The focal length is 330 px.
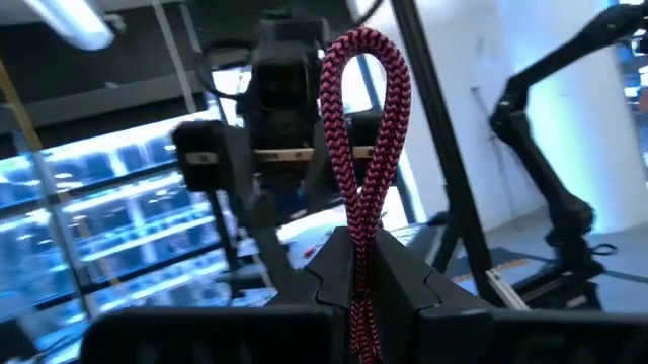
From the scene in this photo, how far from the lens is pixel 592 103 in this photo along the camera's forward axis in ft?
8.529

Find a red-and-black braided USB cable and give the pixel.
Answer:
(366, 111)

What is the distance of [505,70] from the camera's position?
3.197 metres

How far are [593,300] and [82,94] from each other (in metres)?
3.402

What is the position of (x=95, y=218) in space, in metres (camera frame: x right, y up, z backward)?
(-2.037, -0.296, -2.856)

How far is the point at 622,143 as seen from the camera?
2.634 m

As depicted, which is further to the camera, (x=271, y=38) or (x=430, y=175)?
(x=430, y=175)

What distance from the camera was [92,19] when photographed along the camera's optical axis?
7.598 feet

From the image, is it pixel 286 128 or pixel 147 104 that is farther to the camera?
pixel 147 104

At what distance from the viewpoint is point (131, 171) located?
2.916 meters

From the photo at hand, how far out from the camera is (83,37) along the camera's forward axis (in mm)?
2405

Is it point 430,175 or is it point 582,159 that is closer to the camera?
point 582,159

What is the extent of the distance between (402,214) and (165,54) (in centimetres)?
272.8

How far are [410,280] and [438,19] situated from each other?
355.9cm

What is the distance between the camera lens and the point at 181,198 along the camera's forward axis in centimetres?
304.2

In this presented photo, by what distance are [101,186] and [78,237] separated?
1.560ft

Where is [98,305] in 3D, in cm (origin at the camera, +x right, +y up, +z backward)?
(-200.6, -106.1, -284.7)

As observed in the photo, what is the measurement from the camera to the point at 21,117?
8.370ft
